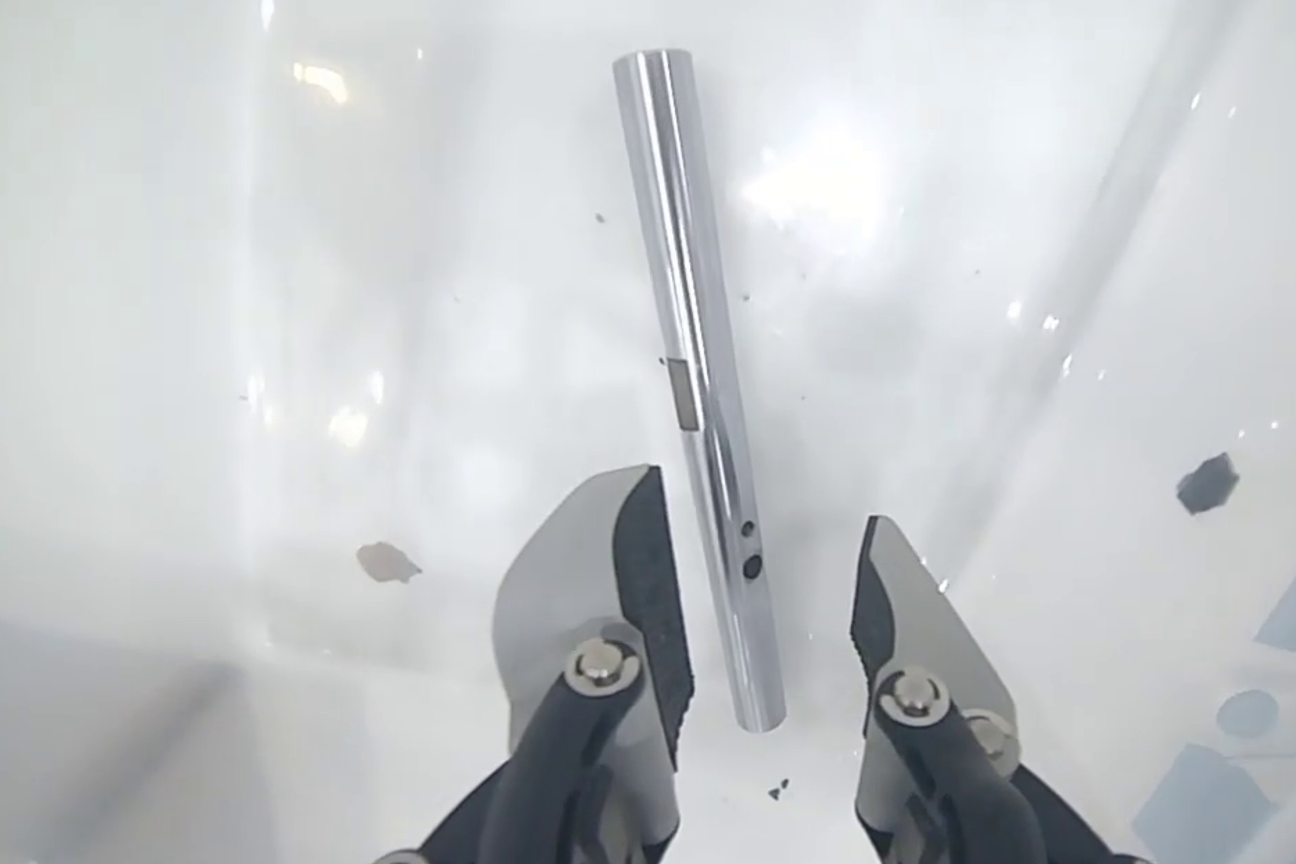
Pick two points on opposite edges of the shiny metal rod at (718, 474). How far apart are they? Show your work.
True span: about 15.4 cm
Edge pixels: (649, 50), (760, 731)
Span in the image = sqrt((760 - 649)^2 + (731 - 50)^2) = 690 px
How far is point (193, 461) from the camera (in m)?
0.148
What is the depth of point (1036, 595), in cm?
17.6
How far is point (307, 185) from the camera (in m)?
0.126
